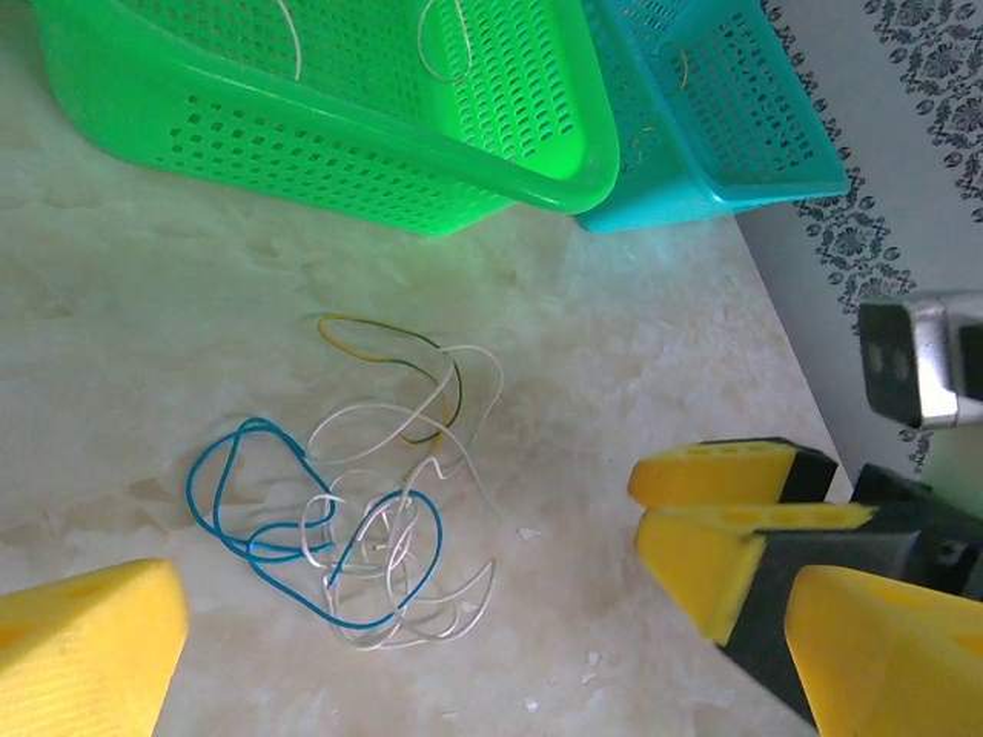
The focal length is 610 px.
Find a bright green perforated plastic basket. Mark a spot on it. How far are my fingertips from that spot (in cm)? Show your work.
Where the fingertips would meet: at (486, 594), depth ≈ 9.4 cm
Bright green perforated plastic basket: at (178, 85), depth ≈ 16.6 cm
Forward = object depth - fingertip depth = 16.6 - 9.4 = 7.2 cm
Right of the fingertips ≈ -8.5 cm
Down from the fingertips ≈ -11.4 cm
Straight-line distance = √(forward² + right² + down²) = √(7.2² + (-8.5)² + (-11.4)²) = 15.9 cm
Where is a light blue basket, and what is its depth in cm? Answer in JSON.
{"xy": [722, 134], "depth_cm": 63.2}
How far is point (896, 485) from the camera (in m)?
0.195
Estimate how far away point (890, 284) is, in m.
0.616
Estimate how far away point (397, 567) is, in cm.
25.6
